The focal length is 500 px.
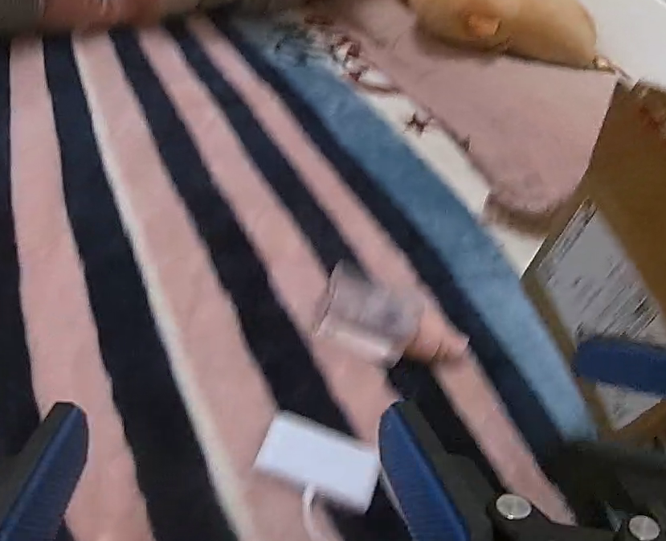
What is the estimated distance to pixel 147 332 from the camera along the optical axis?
23.3cm

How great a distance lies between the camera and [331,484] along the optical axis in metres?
0.201

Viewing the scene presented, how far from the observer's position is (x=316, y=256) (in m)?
0.310

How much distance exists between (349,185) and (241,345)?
0.174 m

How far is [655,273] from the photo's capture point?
240mm

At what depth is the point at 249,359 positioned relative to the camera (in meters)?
0.243

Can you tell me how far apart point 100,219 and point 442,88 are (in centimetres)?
37.4

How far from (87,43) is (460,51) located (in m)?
0.407

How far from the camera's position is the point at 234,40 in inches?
20.43

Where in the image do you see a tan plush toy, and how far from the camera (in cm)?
(502,8), 46.3 cm

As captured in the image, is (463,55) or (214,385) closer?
(214,385)

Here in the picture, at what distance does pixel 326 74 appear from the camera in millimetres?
510

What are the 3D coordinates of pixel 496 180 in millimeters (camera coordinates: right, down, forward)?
(148, -79, 421)

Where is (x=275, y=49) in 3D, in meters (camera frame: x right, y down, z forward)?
(-0.058, -0.255, 0.527)

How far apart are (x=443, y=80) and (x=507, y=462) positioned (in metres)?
0.391

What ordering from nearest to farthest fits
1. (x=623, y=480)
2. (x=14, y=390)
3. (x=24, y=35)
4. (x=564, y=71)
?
1. (x=623, y=480)
2. (x=14, y=390)
3. (x=24, y=35)
4. (x=564, y=71)

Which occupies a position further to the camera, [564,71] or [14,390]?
[564,71]

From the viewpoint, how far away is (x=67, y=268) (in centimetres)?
24.1
